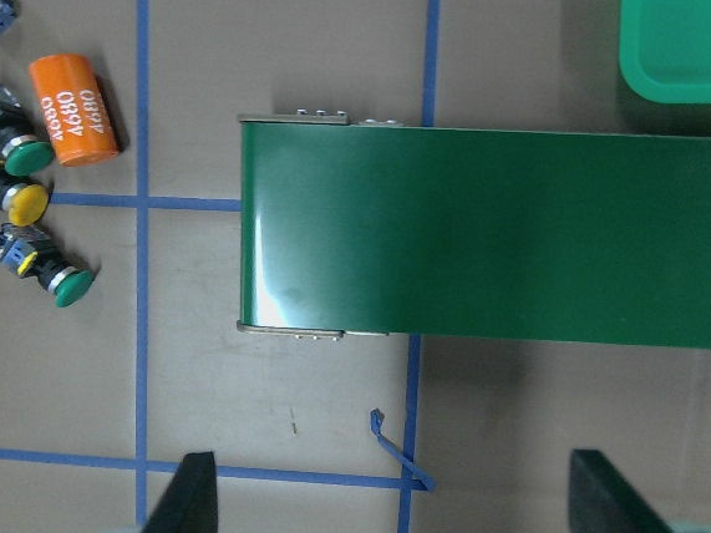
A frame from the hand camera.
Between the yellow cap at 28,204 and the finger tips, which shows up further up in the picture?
In the picture, the yellow cap at 28,204 appears further up.
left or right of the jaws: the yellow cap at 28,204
Going by the photo, left.
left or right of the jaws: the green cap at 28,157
Going by the photo, left.
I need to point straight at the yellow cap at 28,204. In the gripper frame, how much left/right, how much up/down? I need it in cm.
Move 27.8 cm left and 6.1 cm up.
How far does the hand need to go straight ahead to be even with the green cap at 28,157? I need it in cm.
About 31.3 cm.
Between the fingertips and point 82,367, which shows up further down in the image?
In the image, the fingertips appear further down.
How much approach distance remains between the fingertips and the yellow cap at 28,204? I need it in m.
0.321 m.
